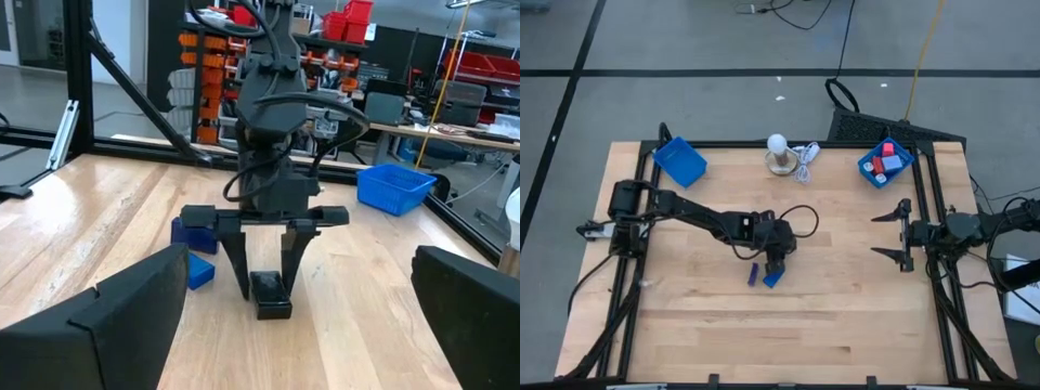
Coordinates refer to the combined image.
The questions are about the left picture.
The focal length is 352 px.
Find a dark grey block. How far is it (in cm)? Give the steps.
Location: (271, 294)
Opposite edges: (253, 296), (286, 294)
Size in pixels = sqrt((286 - 253)**2 + (296 - 294)**2) = 33 px
Real size ~ 3.5 cm
Depth = focal length * real size / size in pixels = 352 * 3.5 / 33 = 37.3 cm
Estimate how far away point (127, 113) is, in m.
3.44
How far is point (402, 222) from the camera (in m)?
0.62
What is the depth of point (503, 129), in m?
2.42
